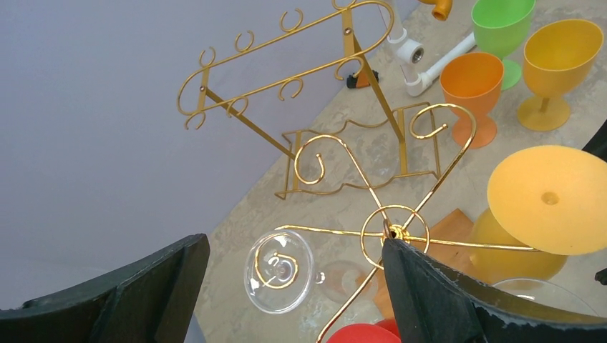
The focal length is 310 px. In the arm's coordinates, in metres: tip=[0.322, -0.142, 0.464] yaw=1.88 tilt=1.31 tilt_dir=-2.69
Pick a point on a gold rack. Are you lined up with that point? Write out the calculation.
Gold rack: pixel (355, 53)
Going straight down, the gripper lands at: (428, 289)
Offset right in the image ≈ -0.001 m
Offset up in the image ≈ 0.246 m
Image right, in the arm's axes = (cos(yaw), sin(yaw)) = (cos(1.88), sin(1.88)) = (-0.304, 0.953)
Image up, in the arm's axes = (-sin(yaw), cos(yaw)) = (-0.953, -0.304)
Move = offset right × image right + offset up × image up = -0.001 × (-0.304, 0.953) + 0.246 × (-0.953, -0.304) = (-0.234, -0.076) m
Target = tip + move = (0.322, -0.142) + (-0.234, -0.076) = (0.088, -0.218) m
Length of the move = √((-0.234)² + (-0.076)²) = 0.246 m
Lined up (within 0.02 m)? 0.246 ≥ 0.02, so no
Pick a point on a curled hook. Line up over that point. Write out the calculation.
Curled hook: pixel (293, 78)
Going straight down, the gripper lands at: (428, 289)
Offset right in the image ≈ -0.077 m
Offset up in the image ≈ 0.225 m
Image right, in the arm's axes = (cos(yaw), sin(yaw)) = (cos(1.88), sin(1.88)) = (-0.304, 0.953)
Image up, in the arm's axes = (-sin(yaw), cos(yaw)) = (-0.953, -0.304)
Move = offset right × image right + offset up × image up = -0.077 × (-0.304, 0.953) + 0.225 × (-0.953, -0.304) = (-0.191, -0.142) m
Target = tip + move = (0.322, -0.142) + (-0.191, -0.142) = (0.131, -0.284) m
Length of the move = √((-0.191)² + (-0.142)²) = 0.238 m
Lined up already (within 0.02 m)? 0.238 ≥ 0.02, so no
